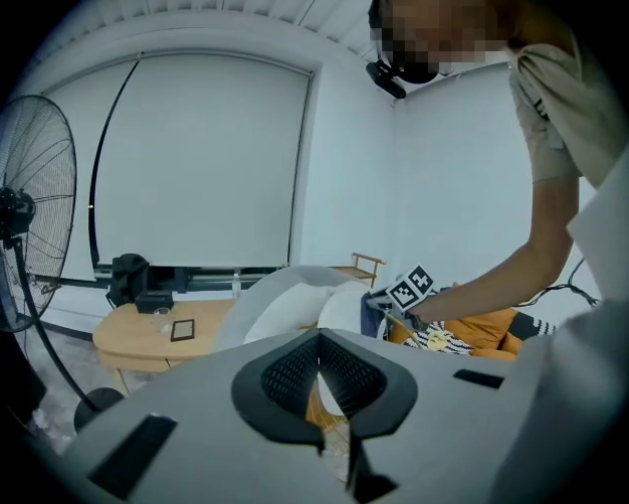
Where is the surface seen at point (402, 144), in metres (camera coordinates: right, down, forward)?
(0.973, -1.197, 1.329)

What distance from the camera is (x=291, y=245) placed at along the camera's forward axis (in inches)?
49.73

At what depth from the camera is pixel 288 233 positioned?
1.26 meters

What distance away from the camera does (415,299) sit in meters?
0.27

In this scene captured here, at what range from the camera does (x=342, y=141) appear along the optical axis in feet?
3.66

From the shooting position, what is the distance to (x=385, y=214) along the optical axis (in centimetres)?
145.2

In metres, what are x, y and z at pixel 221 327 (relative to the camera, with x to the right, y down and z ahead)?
(-0.334, 0.271, 0.465)

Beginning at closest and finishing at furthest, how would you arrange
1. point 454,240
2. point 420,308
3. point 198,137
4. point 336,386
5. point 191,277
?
1. point 336,386
2. point 420,308
3. point 198,137
4. point 454,240
5. point 191,277

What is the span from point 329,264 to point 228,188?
3.269 feet

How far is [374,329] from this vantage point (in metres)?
0.40

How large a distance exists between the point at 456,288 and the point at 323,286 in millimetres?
430

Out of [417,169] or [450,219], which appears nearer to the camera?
[450,219]

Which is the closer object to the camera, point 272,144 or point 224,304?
point 224,304

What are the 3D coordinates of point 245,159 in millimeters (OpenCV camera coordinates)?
(-524, -702, 991)

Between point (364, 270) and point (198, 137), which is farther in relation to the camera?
point (364, 270)

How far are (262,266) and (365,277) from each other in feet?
2.68

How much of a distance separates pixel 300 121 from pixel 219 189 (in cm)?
91.6

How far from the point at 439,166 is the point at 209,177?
1.95 m

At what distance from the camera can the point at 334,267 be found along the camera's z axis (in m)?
1.30

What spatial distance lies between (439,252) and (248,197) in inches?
65.50

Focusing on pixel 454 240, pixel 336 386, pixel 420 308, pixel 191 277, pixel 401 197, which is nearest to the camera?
pixel 336 386

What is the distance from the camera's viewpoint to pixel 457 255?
0.98m

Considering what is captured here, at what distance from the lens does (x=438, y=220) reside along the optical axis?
3.675 ft
